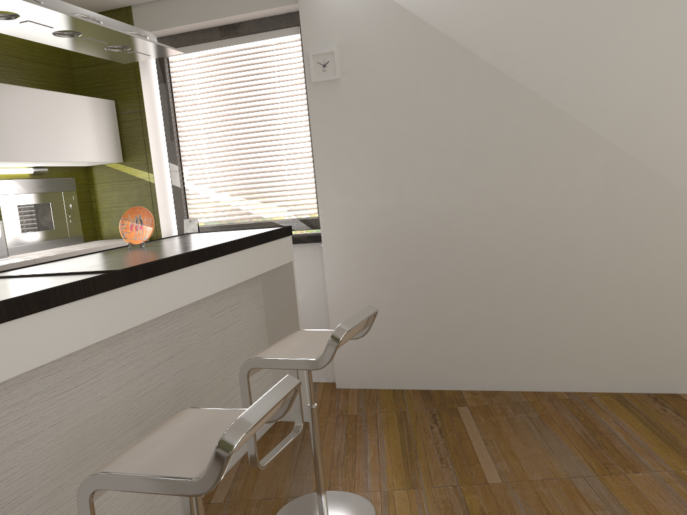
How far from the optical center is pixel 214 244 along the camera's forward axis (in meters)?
2.59

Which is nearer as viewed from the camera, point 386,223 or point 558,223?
point 558,223

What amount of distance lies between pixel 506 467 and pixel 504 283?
1161 mm

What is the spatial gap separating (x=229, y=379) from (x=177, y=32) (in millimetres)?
2541

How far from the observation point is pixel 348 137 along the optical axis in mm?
3656

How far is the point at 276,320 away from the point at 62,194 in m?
1.90

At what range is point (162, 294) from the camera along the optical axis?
2121 mm

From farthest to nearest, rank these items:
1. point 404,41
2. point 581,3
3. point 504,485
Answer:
point 404,41 → point 581,3 → point 504,485

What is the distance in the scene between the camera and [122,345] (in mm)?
2215

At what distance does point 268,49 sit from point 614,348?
9.49ft

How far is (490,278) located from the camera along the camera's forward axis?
139 inches

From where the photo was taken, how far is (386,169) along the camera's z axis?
3617mm

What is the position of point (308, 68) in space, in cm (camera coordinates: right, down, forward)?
(-21, -117, 366)

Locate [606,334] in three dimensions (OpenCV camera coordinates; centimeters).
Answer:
(150, 44, 339)

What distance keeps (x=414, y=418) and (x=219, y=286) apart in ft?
4.77

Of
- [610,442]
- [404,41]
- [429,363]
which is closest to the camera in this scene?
[610,442]

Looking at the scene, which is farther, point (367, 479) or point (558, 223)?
point (558, 223)

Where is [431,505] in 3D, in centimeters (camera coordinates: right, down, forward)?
(36, 102, 244)

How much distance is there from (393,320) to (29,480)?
7.70 ft

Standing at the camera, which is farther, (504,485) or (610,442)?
(610,442)

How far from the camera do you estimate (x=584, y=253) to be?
336cm

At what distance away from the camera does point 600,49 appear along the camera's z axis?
3185 mm

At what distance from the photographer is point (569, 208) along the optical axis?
335 centimetres
